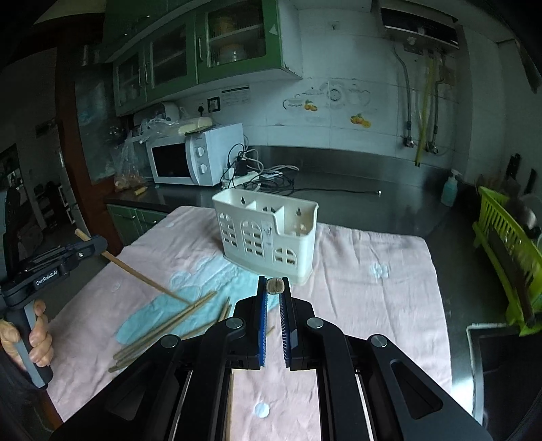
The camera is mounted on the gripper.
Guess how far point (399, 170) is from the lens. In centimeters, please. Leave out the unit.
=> 84.2
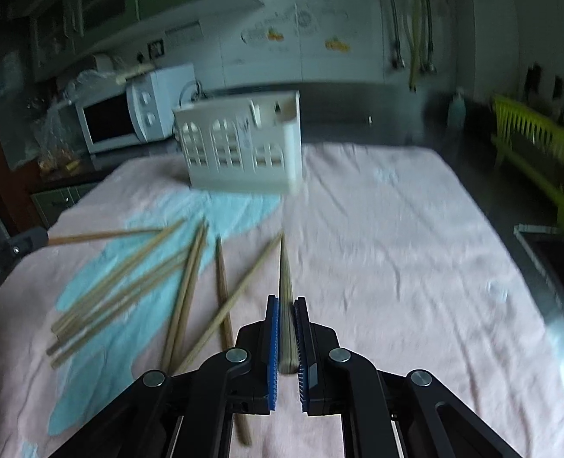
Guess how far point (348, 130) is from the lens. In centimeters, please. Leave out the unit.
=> 72.3
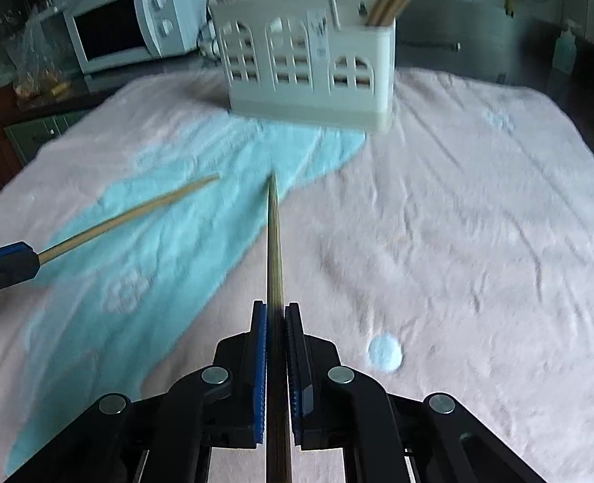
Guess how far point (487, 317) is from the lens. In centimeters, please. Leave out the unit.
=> 16.9
